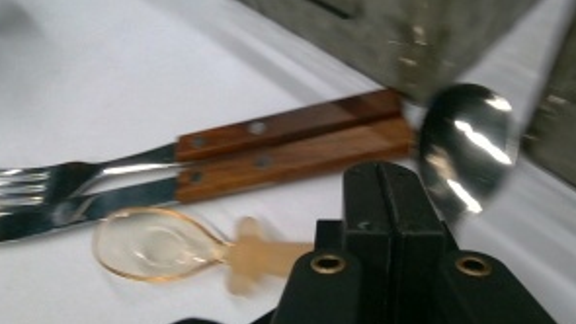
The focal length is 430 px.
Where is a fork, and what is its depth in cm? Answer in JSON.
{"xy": [0, 190], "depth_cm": 19.2}
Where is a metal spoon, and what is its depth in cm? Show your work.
Location: (467, 153)
Opposite edges: (468, 84), (468, 211)
Size in pixels = 211 − 84 = 127 px
Physical size ≈ 4.7 cm
Depth = focal length × physical size / size in pixels = 430 × 4.7 / 127 = 15.9 cm
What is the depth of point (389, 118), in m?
0.173
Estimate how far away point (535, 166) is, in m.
0.162
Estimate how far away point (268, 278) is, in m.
0.153
